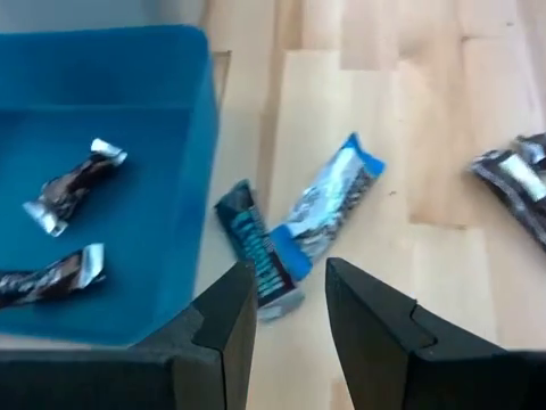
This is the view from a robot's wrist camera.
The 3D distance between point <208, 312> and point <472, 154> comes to 23 centimetres.
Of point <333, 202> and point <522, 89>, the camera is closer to point <333, 202>.
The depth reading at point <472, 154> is 25 centimetres.
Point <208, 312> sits 7 centimetres from the camera.
